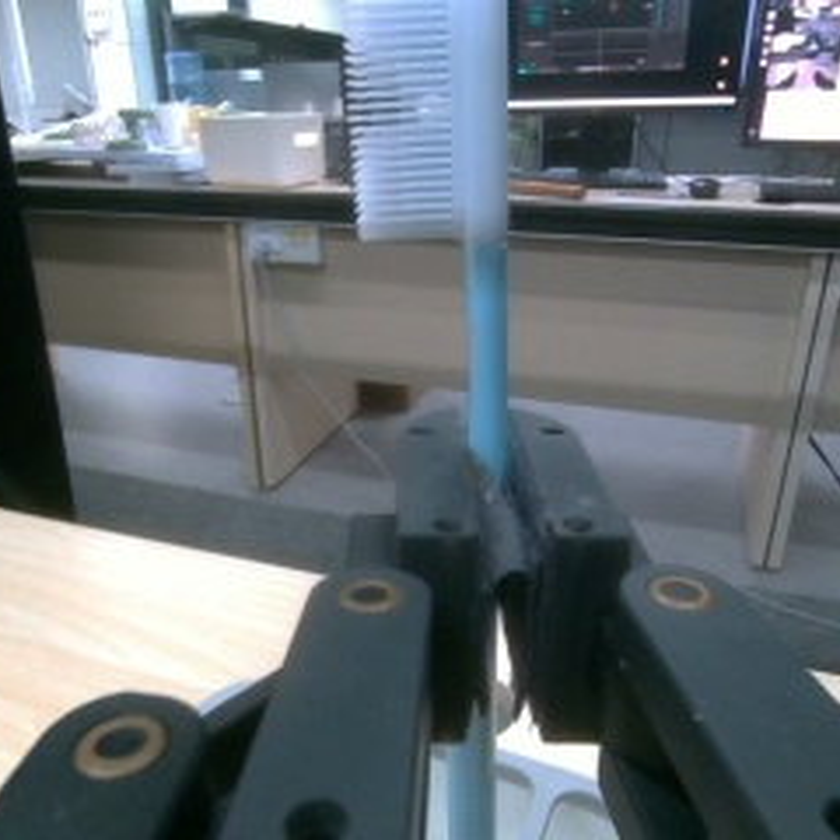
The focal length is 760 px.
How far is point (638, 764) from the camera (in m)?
0.071
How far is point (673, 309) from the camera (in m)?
1.416
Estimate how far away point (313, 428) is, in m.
2.023
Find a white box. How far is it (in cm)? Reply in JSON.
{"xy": [267, 148], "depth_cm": 156.0}
